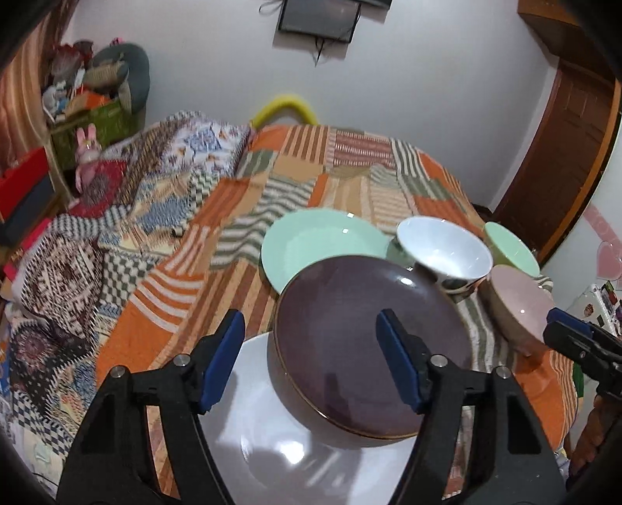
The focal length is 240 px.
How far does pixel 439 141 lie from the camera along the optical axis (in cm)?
145.7

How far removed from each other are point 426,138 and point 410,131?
0.14 metres

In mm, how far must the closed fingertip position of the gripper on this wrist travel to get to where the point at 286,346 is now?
56

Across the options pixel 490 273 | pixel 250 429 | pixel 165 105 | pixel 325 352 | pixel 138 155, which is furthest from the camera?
pixel 165 105

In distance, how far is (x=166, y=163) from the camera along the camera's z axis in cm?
47.9

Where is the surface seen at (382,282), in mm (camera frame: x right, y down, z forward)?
(77, 35, 253)

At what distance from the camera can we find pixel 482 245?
0.28m

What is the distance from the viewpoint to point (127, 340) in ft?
0.60

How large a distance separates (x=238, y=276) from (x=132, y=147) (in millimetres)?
604

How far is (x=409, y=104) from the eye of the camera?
1248 millimetres

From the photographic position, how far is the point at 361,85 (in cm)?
115.4

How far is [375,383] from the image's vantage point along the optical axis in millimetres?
174

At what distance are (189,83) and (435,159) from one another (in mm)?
1764

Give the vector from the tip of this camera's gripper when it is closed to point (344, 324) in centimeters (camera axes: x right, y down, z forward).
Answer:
(3.1, 3.5, 8.8)

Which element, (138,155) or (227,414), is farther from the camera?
(138,155)

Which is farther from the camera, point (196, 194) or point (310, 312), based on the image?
point (196, 194)

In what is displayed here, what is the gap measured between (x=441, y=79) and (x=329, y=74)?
2.503ft

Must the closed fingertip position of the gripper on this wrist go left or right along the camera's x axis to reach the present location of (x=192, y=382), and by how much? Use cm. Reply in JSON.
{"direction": "left", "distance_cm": 3.9}

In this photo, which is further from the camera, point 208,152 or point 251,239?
point 208,152

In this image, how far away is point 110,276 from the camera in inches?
12.67

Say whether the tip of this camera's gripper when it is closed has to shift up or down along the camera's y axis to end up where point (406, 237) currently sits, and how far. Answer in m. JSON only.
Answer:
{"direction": "up", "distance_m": 0.054}

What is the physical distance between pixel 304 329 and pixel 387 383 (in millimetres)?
88

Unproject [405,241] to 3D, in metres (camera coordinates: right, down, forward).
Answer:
(0.125, -0.014, 0.303)

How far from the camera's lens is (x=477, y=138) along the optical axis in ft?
4.68

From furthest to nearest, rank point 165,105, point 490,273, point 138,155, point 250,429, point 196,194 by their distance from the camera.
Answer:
point 165,105 > point 138,155 > point 196,194 > point 490,273 > point 250,429

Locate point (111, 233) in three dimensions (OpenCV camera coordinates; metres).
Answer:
(-0.391, -0.034, 0.344)

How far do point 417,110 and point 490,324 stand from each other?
1552 millimetres
